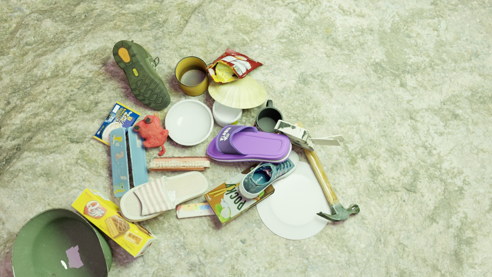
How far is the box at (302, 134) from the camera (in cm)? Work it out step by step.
Edges: (274, 129), (340, 145)
Real size across the line of sight ≈ 19.7 cm
Size in pixels = √((340 - 274)² + (145 - 129)²) = 68 px
Focal length ≈ 350 px
Depth = focal length × real size / size in pixels = 350 × 19.7 / 68 = 101.4 cm
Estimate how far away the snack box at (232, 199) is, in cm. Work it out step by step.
Edges: (218, 220), (272, 185)
Real size across the line of sight ≈ 19.1 cm
Size in pixels = √((272 - 218)² + (220 - 185)²) = 64 px
Depth = focal length × real size / size in pixels = 350 × 19.1 / 64 = 104.5 cm
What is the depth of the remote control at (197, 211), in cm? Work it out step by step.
Edges: (176, 212), (212, 208)
Real size across the line of sight ≈ 10.8 cm
Size in pixels = √((212 - 176)² + (212 - 208)²) = 36 px
Depth = focal length × real size / size in pixels = 350 × 10.8 / 36 = 105.0 cm
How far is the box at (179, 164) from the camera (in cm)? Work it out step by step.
Edges: (148, 164), (210, 163)
Real size across the line of sight ≈ 18.7 cm
Size in pixels = √((210 - 148)² + (164 - 163)²) = 62 px
Depth = focal length × real size / size in pixels = 350 × 18.7 / 62 = 105.6 cm
